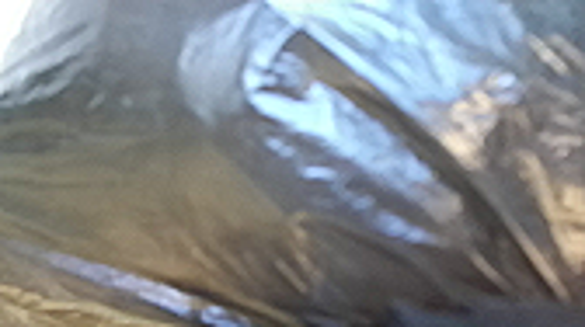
### What's the as-the-crow-flies distance from point (x=482, y=203) to point (x=471, y=189)? Measure in centimeters.
0.7 cm

### How far away does point (x=482, y=203) sit from the point where this was shot?
Options: 20.8 cm | 9.0 cm | 13.7 cm
13.7 cm

### Estimate depth: point (x=558, y=304).
Options: 9.3 cm | 13.4 cm
13.4 cm

### the depth at point (x=471, y=189)?
Options: 13.7 cm | 23.0 cm | 4.9 cm | 8.2 cm
13.7 cm

